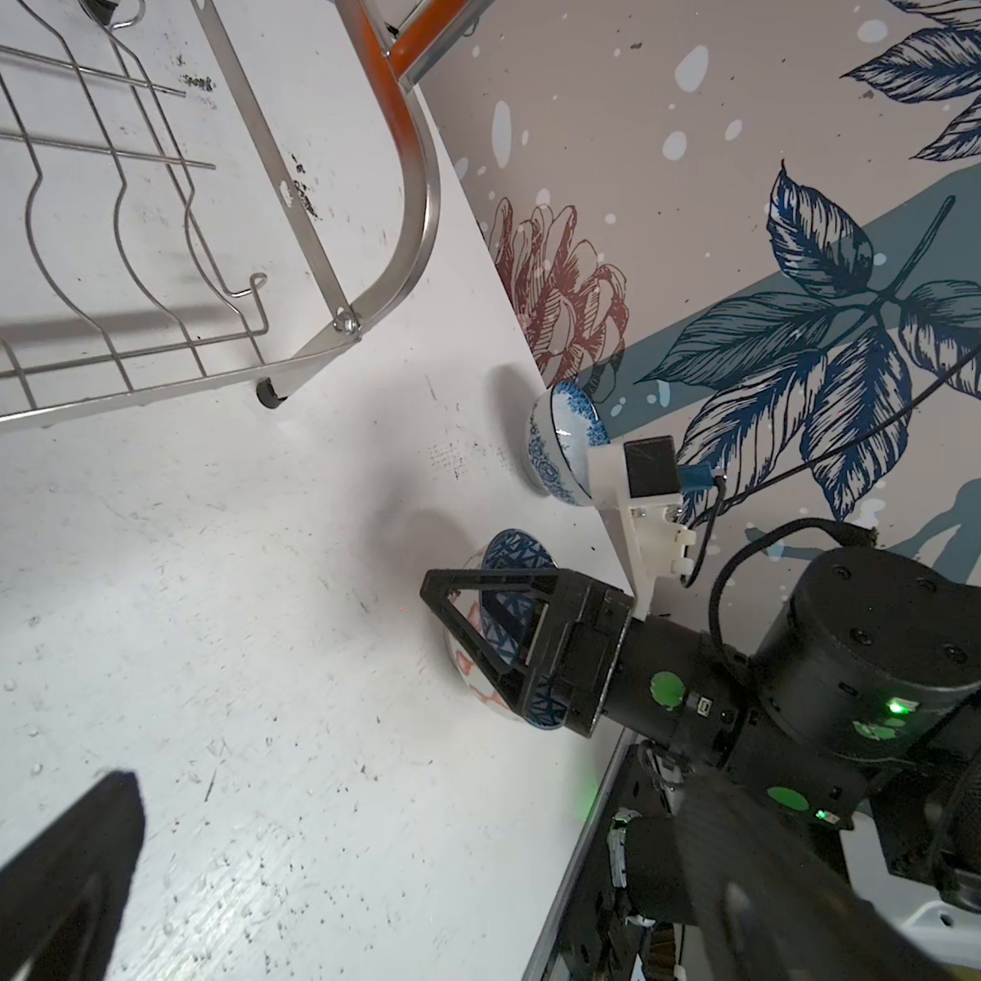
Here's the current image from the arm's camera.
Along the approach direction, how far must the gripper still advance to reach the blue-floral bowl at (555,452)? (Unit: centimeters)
approximately 36.5 centimetres

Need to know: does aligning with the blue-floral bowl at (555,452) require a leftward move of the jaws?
no

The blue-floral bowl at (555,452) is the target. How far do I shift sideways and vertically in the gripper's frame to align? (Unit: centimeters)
12.9 centimetres right and 10.3 centimetres down

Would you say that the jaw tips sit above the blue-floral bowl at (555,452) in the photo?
no

